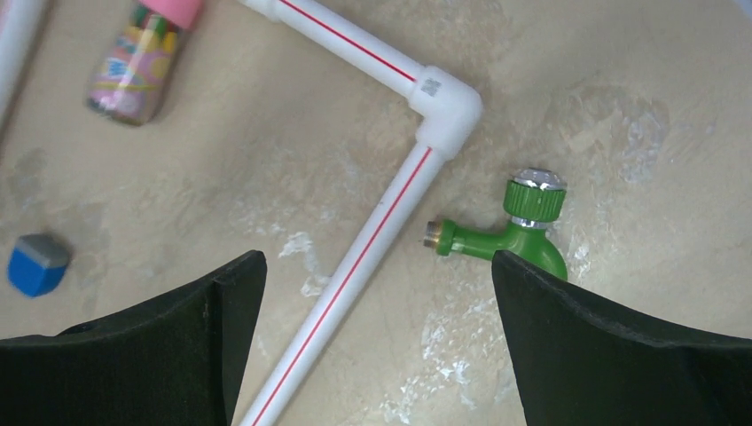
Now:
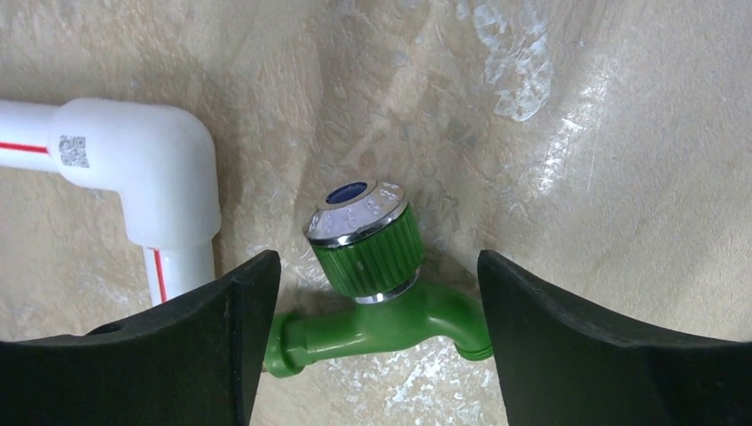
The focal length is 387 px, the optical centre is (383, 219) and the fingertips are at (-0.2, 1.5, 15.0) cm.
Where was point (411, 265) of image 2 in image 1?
[555, 216]
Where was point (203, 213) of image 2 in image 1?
[458, 147]
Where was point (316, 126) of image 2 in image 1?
[527, 136]
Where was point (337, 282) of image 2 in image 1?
[517, 204]
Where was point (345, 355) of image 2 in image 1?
[481, 257]
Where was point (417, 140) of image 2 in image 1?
[573, 167]
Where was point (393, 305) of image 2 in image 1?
[531, 234]
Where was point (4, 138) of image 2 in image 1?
[395, 65]
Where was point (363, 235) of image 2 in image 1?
[550, 188]
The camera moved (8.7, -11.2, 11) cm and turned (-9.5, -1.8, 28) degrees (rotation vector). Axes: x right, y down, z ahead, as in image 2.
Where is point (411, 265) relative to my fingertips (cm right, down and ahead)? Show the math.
Match in image 1: (555, 216)
Lens distortion: small
Without the rotation = (555, 216) rotated by (9.5, 1.8, -28) degrees = (537, 65)
Shift in y = 65 − 265 = -200 px
Pixels from centre = 65 − 219 = -154 px
Depth = (focal length × move down − pixels from centre × move ahead) / shift = (387 × (-11.2) − (-154) × 11) / (-200) = (-4334.4 − (-1694)) / (-200) = -2640.4 / (-200) = 13.2 cm
Right of the camera = (x − centre x) × depth / focal length = (411 − 383) × 13.2 / 387 = 1.0 cm
Down from the camera = (y − centre y) × depth / focal length = (265 − 219) × 13.2 / 387 = 1.6 cm
From the fingertips = (right, down, depth) − fingertips = (1.0, 1.6, 13.2) − (-0.2, 1.5, 15.0) = (1.2, 0.1, -1.8) cm
Between the fingers? maybe
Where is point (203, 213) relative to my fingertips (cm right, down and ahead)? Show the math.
Match in image 1: (458, 147)
Lens distortion: small
Without the rotation = (458, 147) rotated by (9.5, 1.8, -28) degrees = (413, 48)
Shift in x = 413 − 203 = 210 px
Pixels from centre = 413 − 383 = 30 px
Depth = (focal length × move right − pixels from centre × move ahead) / shift = (387 × 8.7 − 30 × 11) / 210 = (3366.9 − 330) / 210 = 3036.9 / 210 = 14.5 cm
Right of the camera = (x − centre x) × depth / focal length = (203 − 383) × 14.5 / 387 = -6.7 cm
Down from the camera = (y − centre y) × depth / focal length = (213 − 219) × 14.5 / 387 = -0.2 cm
From the fingertips = (right, down, depth) − fingertips = (-6.7, -0.2, 14.5) − (-0.2, 1.5, 15.0) = (-6.5, -1.7, -0.5) cm
Between the fingers? no
